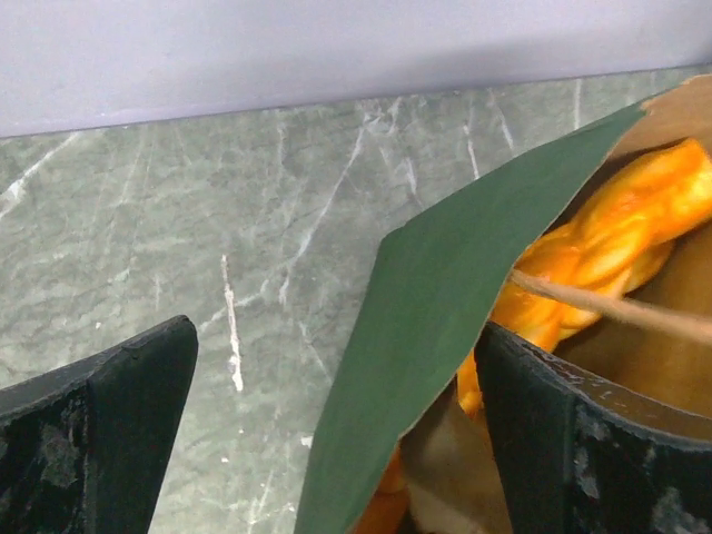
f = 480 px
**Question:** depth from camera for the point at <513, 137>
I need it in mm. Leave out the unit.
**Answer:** 428

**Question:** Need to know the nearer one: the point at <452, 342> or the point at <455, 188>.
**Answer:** point at <452, 342>

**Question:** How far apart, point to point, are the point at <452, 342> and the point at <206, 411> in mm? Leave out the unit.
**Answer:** 64

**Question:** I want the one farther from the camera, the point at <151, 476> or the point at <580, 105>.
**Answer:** point at <580, 105>

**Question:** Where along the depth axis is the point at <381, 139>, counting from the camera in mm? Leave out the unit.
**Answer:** 410

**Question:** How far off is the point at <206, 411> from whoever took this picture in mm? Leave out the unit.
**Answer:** 116

